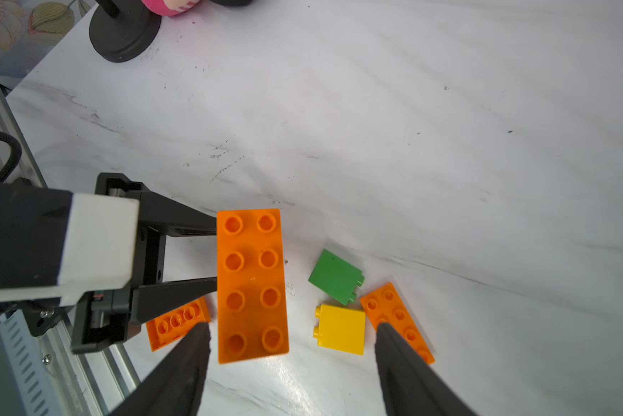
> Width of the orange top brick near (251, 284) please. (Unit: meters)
0.030
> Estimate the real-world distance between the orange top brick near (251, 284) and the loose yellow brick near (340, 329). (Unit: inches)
5.1
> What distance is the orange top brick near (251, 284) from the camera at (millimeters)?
109
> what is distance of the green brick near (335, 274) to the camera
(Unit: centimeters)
21.4
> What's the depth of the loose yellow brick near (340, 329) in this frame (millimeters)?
204
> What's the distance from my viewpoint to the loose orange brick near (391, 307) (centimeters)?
20.5
